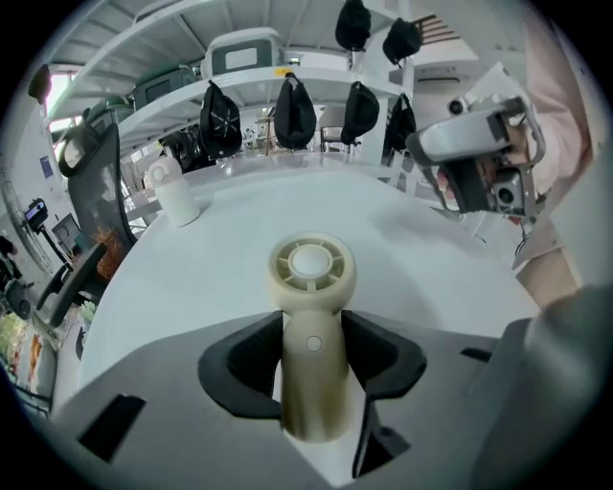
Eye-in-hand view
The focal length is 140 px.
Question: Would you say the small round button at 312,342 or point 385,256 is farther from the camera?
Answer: Point 385,256 is more distant.

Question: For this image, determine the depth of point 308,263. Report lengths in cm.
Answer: Approximately 9.9 cm.

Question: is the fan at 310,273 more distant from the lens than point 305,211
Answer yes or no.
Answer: No

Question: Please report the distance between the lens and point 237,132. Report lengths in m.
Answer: About 0.392 m.

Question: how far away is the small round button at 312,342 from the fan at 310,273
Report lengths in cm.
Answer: Somewhere around 4.3 cm.

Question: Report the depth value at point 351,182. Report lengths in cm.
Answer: The camera is 36.9 cm from point 351,182.

